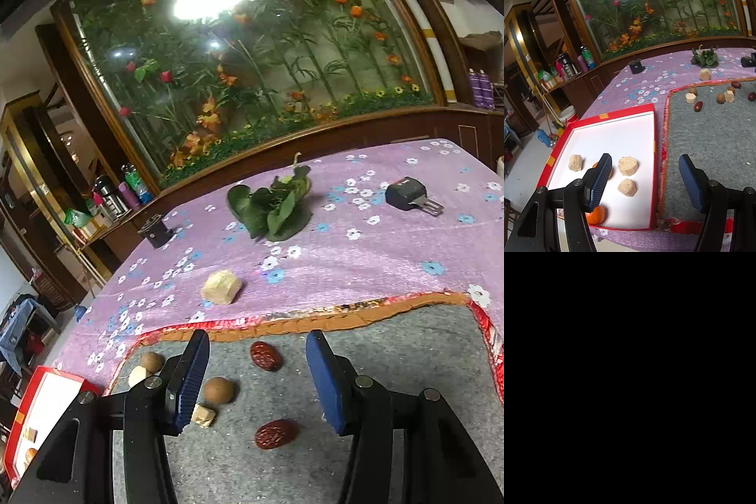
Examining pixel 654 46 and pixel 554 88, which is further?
pixel 554 88

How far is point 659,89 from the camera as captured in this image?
0.422m

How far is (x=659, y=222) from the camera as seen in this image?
0.130 metres

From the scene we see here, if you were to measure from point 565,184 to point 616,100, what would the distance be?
1.068ft

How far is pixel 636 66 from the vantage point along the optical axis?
60.9 cm

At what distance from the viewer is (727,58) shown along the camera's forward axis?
0.447 metres

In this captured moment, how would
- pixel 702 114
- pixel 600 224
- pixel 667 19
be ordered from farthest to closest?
1. pixel 667 19
2. pixel 702 114
3. pixel 600 224

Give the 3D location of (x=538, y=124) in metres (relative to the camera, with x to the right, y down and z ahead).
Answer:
(-2.603, -0.020, 3.145)

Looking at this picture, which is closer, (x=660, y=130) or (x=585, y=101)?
(x=660, y=130)

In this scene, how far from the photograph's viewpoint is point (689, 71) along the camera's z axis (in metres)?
0.454

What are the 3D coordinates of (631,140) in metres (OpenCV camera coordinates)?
(0.003, 0.031, 0.278)

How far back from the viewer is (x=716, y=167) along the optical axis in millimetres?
166

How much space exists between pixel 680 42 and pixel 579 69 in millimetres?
1286

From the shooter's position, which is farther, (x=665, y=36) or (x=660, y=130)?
(x=665, y=36)

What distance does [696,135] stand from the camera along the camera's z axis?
0.742 ft

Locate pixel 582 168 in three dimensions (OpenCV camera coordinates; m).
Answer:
(-0.102, 0.089, 0.264)

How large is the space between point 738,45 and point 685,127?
154.1cm

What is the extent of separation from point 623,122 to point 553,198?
279mm

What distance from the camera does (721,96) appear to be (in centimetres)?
25.1

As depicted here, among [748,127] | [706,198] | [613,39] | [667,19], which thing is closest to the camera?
[706,198]

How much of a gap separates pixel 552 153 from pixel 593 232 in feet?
0.728

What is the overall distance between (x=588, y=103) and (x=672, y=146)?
5.482 feet

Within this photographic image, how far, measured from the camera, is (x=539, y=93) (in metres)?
1.764
